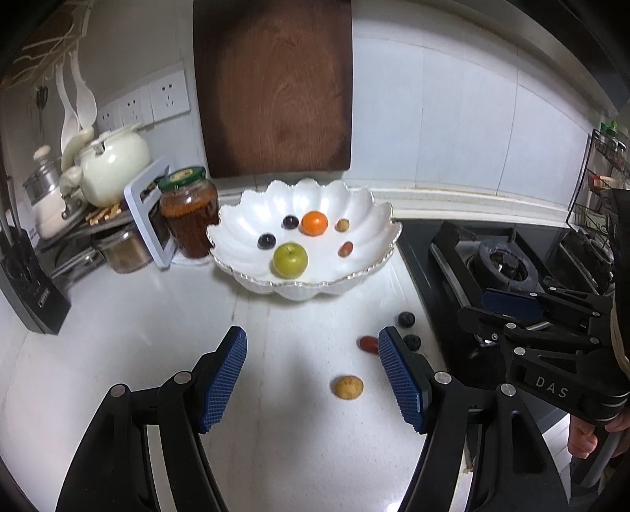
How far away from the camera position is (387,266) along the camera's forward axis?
0.361m

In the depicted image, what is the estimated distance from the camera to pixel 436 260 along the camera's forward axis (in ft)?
1.171

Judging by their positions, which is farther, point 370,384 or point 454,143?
point 454,143

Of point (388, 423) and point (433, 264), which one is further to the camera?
point (433, 264)

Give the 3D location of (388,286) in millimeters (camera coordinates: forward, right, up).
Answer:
(329, 108, -27)

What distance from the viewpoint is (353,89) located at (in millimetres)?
337

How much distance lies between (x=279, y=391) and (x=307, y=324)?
0.297 feet

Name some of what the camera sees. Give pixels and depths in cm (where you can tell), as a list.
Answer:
- green apple [289, 260]: 31.0 cm
- teapot [112, 162]
- wooden cutting board [276, 83]: 30.7 cm
- jar [189, 208]: 32.2 cm
- white scalloped bowl [374, 212]: 39.0 cm
- yellow-brown fruit [348, 386]: 20.8 cm

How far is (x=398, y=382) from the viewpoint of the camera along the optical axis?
84 mm

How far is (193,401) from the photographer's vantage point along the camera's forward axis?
66 millimetres

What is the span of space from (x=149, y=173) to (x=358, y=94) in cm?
38.2

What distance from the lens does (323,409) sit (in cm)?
21.1

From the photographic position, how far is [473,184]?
0.457 metres

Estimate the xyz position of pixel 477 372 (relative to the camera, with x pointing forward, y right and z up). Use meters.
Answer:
(0.213, 0.192, -0.122)

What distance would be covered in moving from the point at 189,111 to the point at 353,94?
306 mm

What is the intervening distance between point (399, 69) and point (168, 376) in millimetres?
590

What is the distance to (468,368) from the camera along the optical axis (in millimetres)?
220

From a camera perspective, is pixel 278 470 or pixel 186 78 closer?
pixel 278 470
